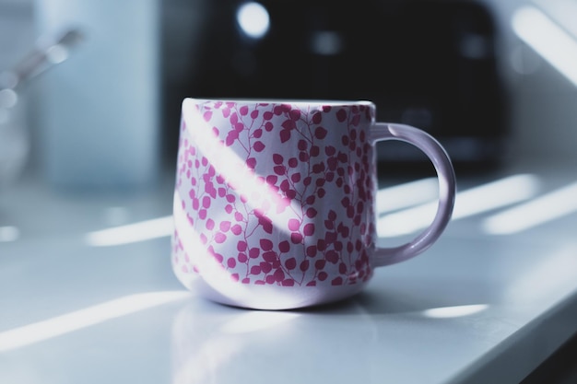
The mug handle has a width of 1.6 inches.
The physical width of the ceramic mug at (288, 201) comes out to 4.7 inches.
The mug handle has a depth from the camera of 20.3 inches.
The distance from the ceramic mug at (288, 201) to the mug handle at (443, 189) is 2.8 inches.
